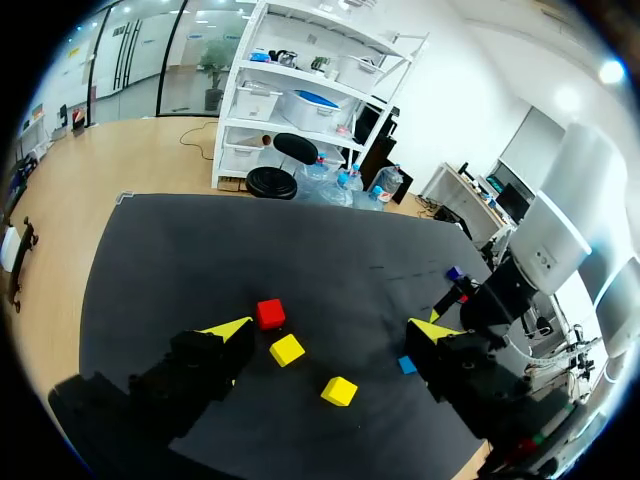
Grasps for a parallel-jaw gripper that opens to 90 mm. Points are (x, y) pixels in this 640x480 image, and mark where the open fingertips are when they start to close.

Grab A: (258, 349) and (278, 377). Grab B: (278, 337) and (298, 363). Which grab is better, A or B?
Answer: B

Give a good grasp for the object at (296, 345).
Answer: [[267, 363], [300, 342]]

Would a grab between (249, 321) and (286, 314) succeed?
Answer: Yes

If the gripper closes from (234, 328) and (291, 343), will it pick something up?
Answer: No

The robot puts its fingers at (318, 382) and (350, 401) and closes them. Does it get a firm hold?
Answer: Yes

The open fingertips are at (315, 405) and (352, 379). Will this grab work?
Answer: Yes

